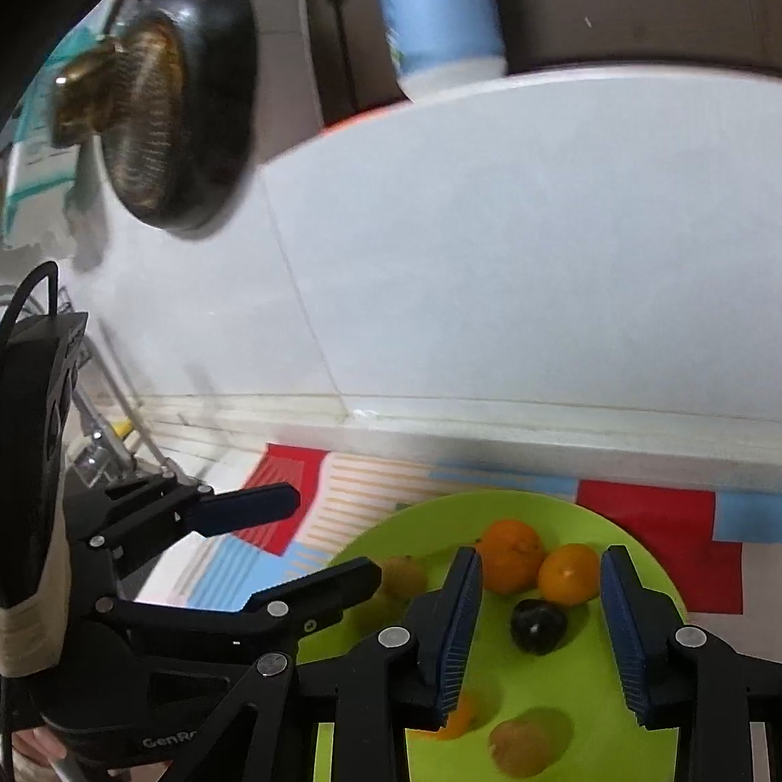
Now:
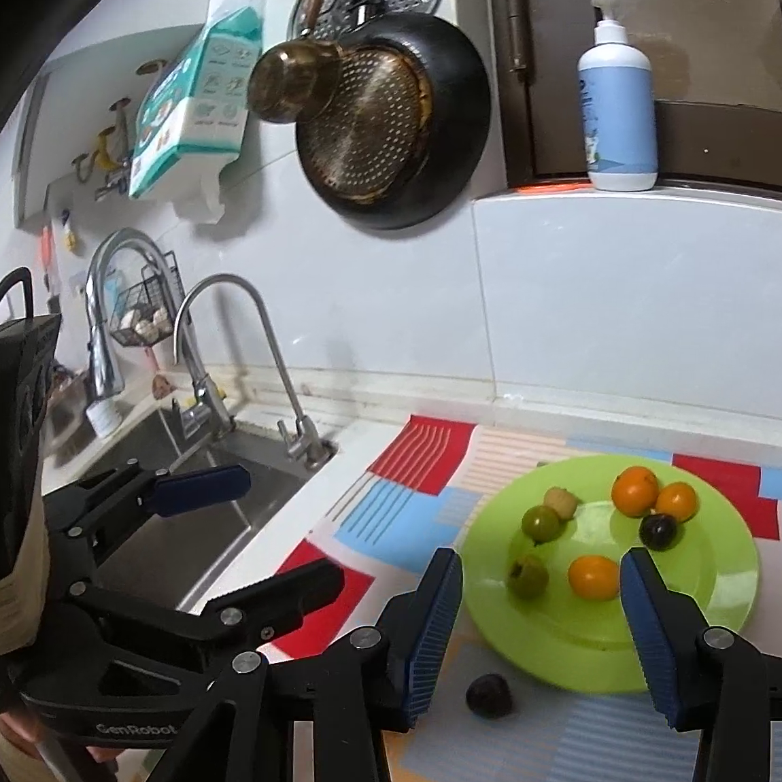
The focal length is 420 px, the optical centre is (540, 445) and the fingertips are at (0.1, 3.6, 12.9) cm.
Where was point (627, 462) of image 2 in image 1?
[502, 509]
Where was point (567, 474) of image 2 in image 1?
[422, 527]
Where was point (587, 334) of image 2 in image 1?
[426, 318]
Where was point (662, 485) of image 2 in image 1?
[549, 548]
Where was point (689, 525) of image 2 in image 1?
[593, 608]
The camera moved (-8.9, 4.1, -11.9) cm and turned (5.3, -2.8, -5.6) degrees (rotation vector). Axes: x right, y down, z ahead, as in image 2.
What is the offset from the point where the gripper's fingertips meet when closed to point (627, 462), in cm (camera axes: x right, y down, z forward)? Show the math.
Match in image 1: (502, 509)
Lens distortion: small
Corrected for the turn = (502, 509) rotated by (-5.3, 2.8, 5.6) degrees = (514, 546)
Disparity in x = 514 − 627 = -113 px
Pixels from centre = 514 − 540 = -26 px
Depth = (focal length × move right − pixels from centre × move ahead) ÷ disparity = (420 × (-8.9) − (-26) × (-11.9)) ÷ (-113) = (-3738 − 309.4) ÷ (-113) = -4047.4 ÷ (-113) = 35.8 cm
Right of the camera ≈ 7.6 cm
Down from the camera ≈ 1.5 cm
Offset = (right, down, depth) − fingertips = (7.6, 1.5, 35.8) − (0.1, 3.6, 12.9) = (7.5, -2.1, 22.9) cm
If I closed now, would that point be between the fingertips? no
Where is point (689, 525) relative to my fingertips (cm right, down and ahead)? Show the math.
Match in image 1: (593, 608)
Lens distortion: small
Corrected for the turn = (593, 608) rotated by (-5.3, 2.8, 5.6) degrees = (598, 661)
Disparity in y = 661 − 525 = 136 px
Pixels from centre = 661 − 445 = 216 px
Depth = (focal length × move down − pixels from centre × move ahead) ÷ disparity = (420 × 4.1 − 216 × (-11.9)) ÷ 136 = (1722 − (-2570.4)) ÷ 136 = 4292.4 ÷ 136 = 31.6 cm
Right of the camera ≈ 11.9 cm
Down from the camera ≈ 6.4 cm
Offset = (right, down, depth) − fingertips = (11.9, 6.4, 31.6) − (0.1, 3.6, 12.9) = (11.8, 2.8, 18.7) cm
If I closed now, would that point be between the fingertips? no
